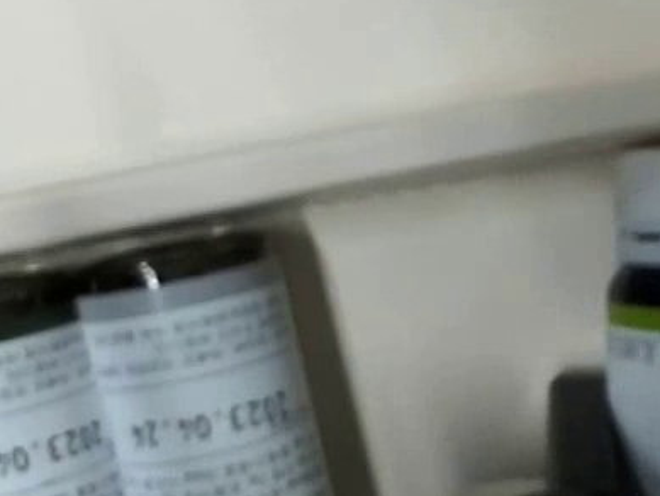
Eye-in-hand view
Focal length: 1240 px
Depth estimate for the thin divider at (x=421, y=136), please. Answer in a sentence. The z-distance from the camera to the thin divider at (x=421, y=136) is 14.0cm.
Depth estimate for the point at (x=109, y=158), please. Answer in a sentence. The z-distance from the camera to the point at (x=109, y=158) is 16.7cm.
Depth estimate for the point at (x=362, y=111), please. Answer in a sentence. The z-distance from the camera to the point at (x=362, y=111) is 16.2cm.
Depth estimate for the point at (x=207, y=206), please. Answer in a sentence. The z-distance from the camera to the point at (x=207, y=206) is 14.3cm.
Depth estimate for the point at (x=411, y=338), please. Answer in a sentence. The z-distance from the camera to the point at (x=411, y=338) is 16.6cm.
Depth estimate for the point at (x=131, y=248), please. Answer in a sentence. The z-distance from the camera to the point at (x=131, y=248) is 15.8cm.
